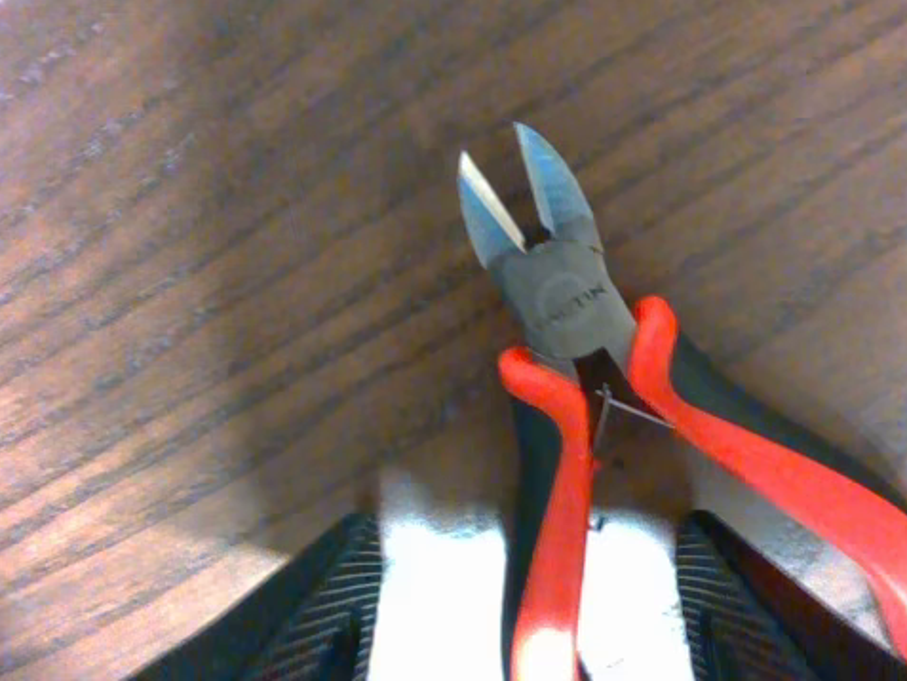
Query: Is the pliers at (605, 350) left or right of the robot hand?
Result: right
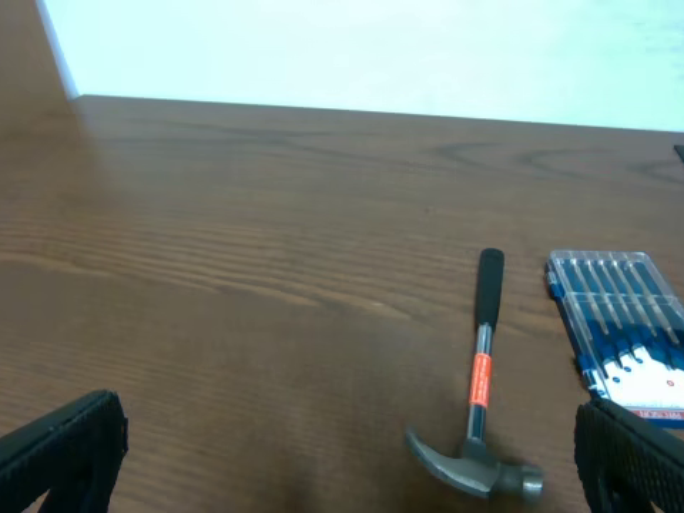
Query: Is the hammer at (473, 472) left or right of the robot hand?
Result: right
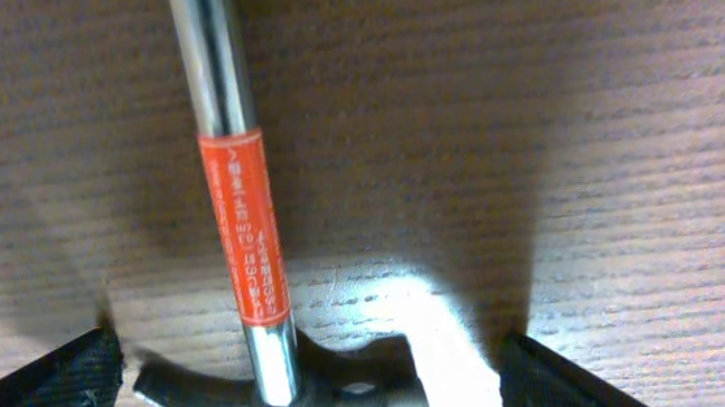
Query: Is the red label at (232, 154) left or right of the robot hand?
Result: left
